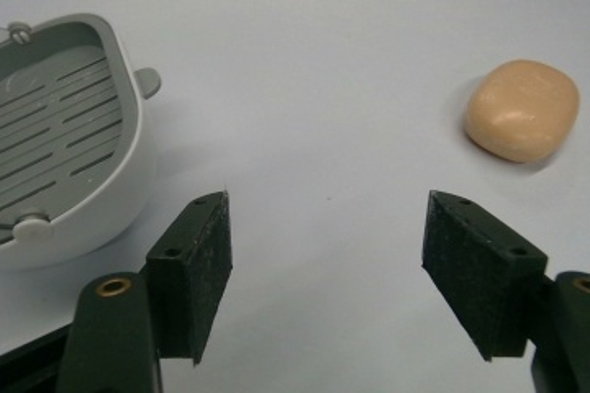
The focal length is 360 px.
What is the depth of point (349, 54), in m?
0.267
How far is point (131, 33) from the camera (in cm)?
26.7
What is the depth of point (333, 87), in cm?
24.0
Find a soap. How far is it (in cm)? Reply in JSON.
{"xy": [523, 110], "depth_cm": 20.1}
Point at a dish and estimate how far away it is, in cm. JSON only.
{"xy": [43, 138], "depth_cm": 14.7}
